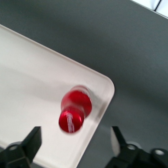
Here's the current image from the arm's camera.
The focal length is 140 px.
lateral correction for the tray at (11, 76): left
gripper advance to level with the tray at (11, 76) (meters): 0.18
